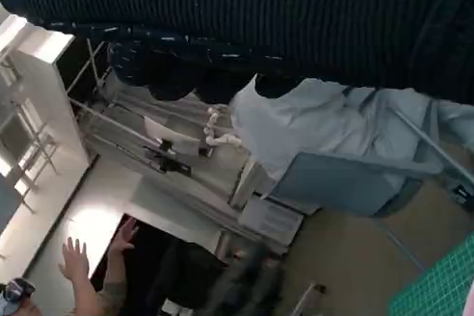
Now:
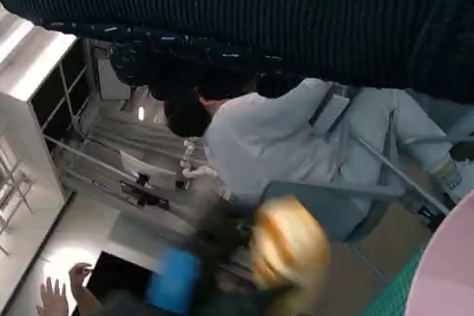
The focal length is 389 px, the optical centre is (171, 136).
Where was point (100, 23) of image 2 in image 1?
on the gripper
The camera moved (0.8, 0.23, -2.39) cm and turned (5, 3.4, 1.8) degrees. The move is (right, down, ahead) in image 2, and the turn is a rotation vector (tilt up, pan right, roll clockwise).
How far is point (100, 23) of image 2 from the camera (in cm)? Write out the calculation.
Match in image 1: it moves with the camera, so can't triangulate
Depth by eye ≈ 9.8 cm
